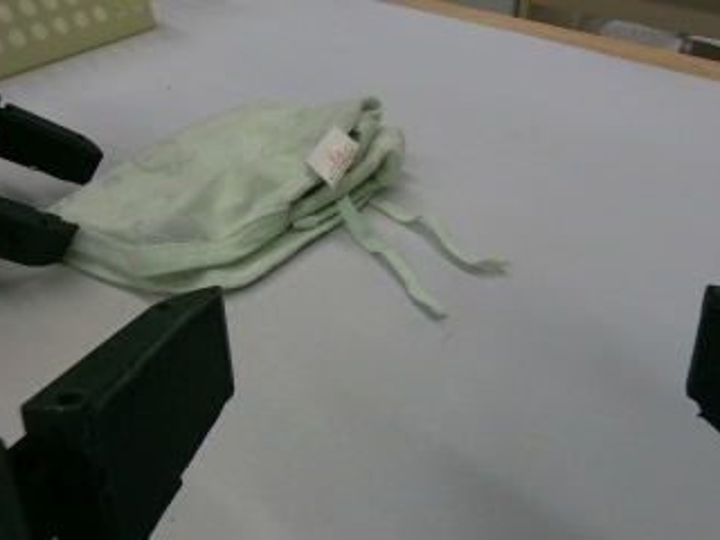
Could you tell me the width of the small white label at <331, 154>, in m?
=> 0.016 metres.
